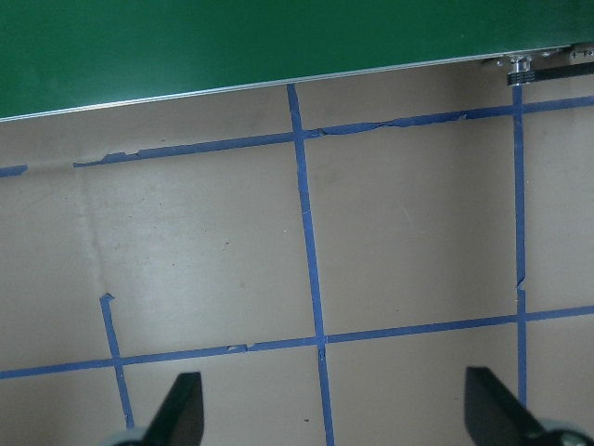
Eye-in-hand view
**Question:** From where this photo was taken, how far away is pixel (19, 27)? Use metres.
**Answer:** Around 0.377 metres.

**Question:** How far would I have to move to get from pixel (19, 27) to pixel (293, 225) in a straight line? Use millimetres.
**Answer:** Around 318 millimetres.

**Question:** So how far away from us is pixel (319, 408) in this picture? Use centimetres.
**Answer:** Around 53.0 centimetres.

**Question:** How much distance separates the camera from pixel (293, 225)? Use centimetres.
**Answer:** Around 48.6 centimetres.

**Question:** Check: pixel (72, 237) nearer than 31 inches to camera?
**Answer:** Yep.

